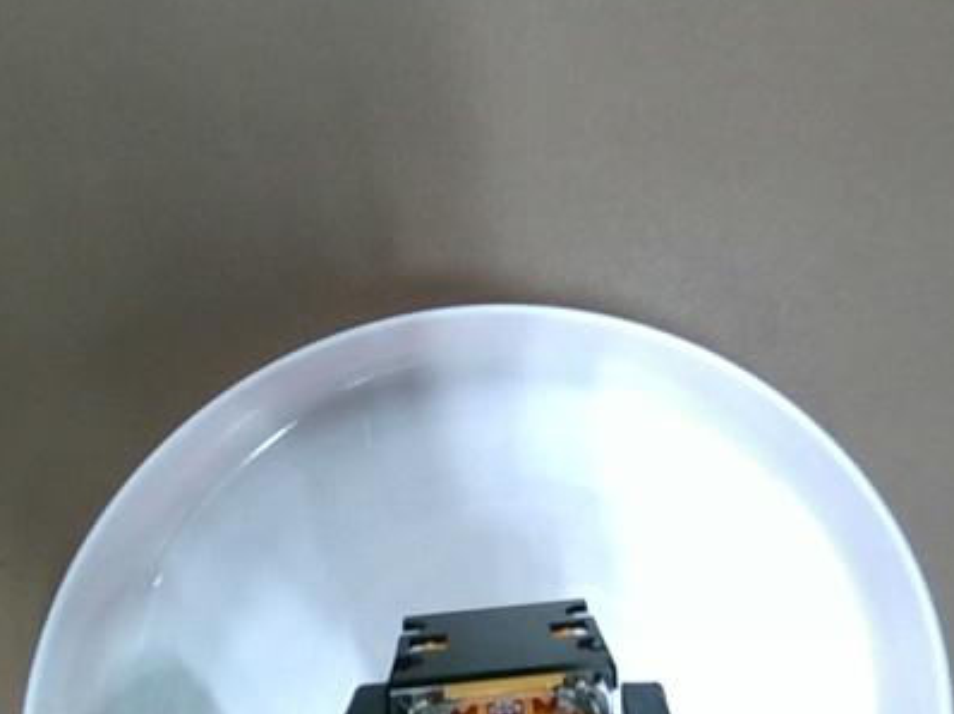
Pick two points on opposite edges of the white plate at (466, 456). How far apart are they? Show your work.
True size: about 16.6 cm
Opposite edges: (66, 580), (915, 565)
Size in the image = sqrt((915 - 66)^2 + (580 - 565)^2) = 849 px
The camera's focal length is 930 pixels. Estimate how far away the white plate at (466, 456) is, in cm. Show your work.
Depth = focal length * true size / size in the image = 930 * 16.6 / 849 = 18.2 cm
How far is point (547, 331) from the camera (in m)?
0.18
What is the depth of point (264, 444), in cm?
18.2
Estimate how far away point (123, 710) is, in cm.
18.2
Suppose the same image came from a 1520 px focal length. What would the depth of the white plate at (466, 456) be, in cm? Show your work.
Depth = focal length * true size / size in the image = 1520 * 16.6 / 849 = 29.7 cm
